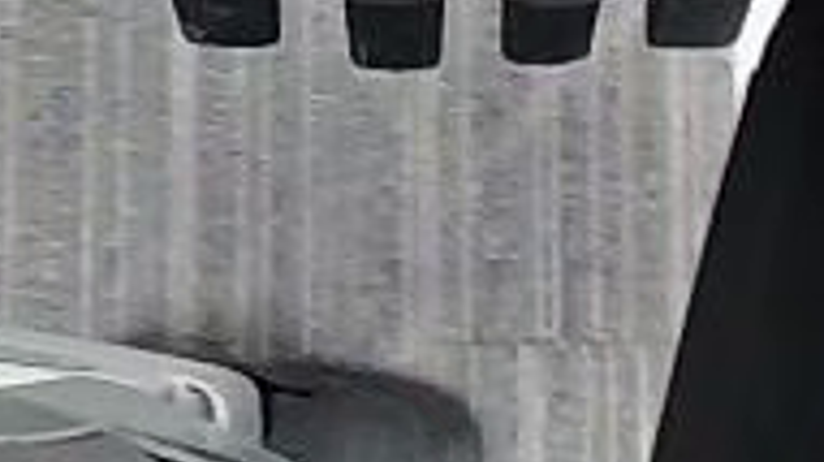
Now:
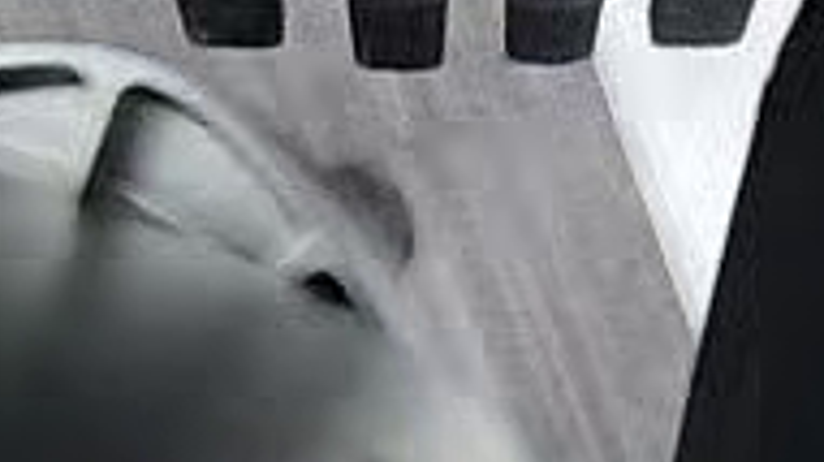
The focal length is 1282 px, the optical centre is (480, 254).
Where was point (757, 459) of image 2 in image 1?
on the gripper
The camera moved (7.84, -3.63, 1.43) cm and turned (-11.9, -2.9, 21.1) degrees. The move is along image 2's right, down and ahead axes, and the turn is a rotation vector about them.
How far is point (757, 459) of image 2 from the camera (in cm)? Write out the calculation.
Match in image 1: it moves with the camera, so can't triangulate
Estimated depth: about 6.4 cm
